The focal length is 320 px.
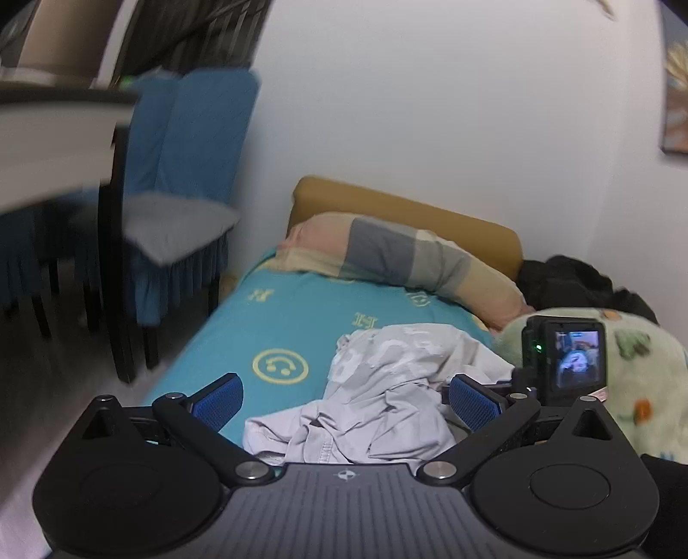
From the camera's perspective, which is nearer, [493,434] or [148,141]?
[493,434]

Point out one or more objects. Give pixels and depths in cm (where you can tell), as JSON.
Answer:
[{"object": "teal bed sheet", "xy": [280, 326], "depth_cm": 50.4}, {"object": "tan headboard", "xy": [409, 206], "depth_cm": 103.1}, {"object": "blue-covered chair", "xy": [180, 181], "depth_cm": 95.1}, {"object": "crumpled white garment", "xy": [387, 387], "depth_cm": 33.6}, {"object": "table", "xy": [51, 142]}, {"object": "striped pillow", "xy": [396, 257], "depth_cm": 74.1}]

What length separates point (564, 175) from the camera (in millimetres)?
992

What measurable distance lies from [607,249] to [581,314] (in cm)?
80.2

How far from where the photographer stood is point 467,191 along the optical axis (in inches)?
42.30

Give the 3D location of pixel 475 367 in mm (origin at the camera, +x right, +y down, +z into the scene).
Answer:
(166, 88, 389)

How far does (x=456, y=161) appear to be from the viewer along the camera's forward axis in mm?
1038

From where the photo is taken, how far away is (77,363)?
0.73 m

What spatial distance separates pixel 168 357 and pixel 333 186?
77.9 centimetres

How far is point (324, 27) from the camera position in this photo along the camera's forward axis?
87.5 cm

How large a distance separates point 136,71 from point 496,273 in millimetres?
1817

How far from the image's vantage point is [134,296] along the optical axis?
70.2 cm

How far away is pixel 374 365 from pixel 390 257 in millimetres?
423

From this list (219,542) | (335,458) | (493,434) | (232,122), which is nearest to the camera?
(219,542)

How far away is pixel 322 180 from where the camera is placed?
103.0 cm

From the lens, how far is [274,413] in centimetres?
30.6

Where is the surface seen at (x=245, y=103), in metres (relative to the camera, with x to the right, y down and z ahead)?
(-0.326, -0.628, 0.850)

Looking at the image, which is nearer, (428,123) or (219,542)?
(219,542)
